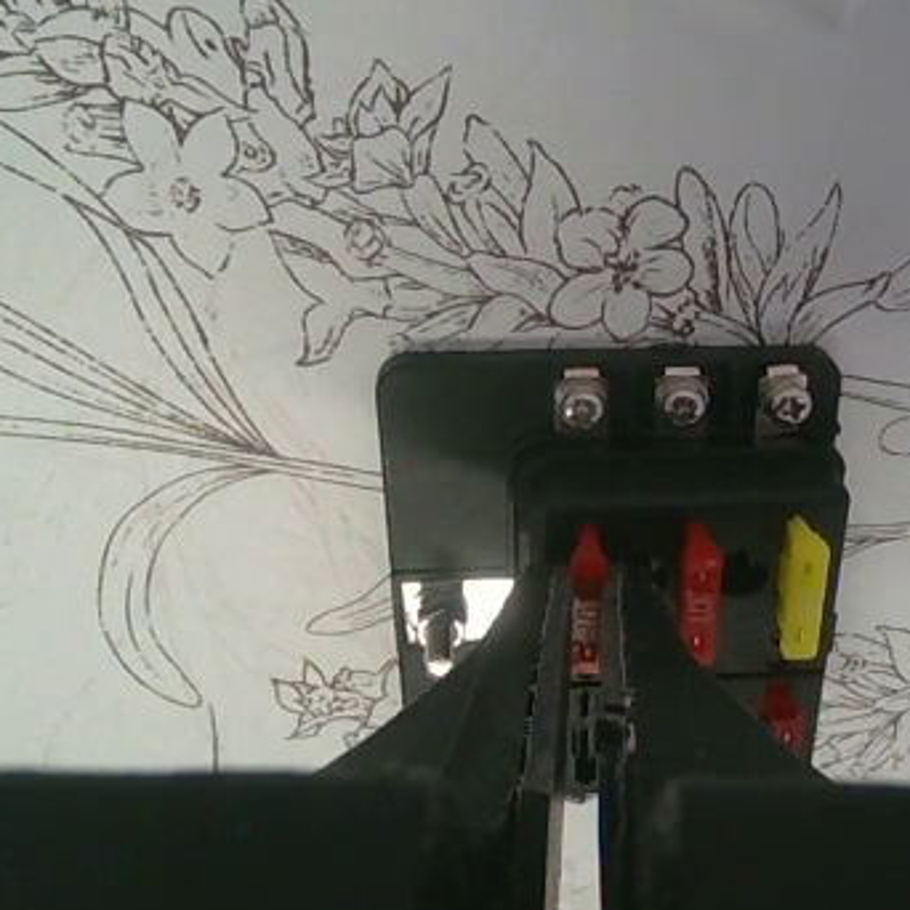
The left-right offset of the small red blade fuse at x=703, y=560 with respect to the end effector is 2.1cm to the right.
